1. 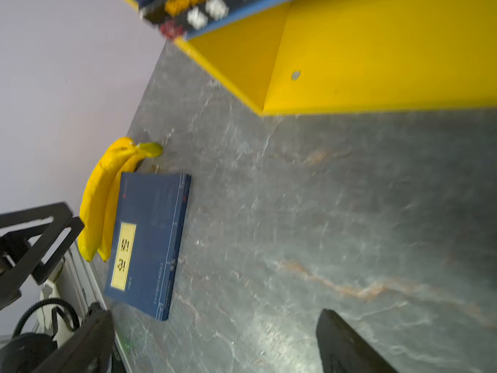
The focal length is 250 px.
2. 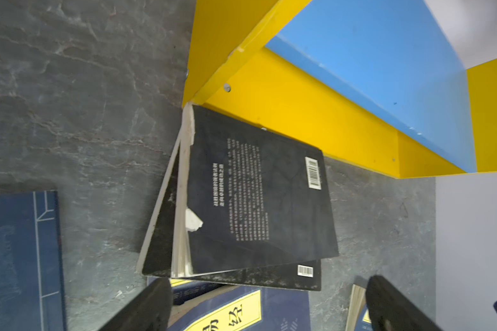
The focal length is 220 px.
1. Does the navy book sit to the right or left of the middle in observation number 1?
Left
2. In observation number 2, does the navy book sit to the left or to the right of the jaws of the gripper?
Left
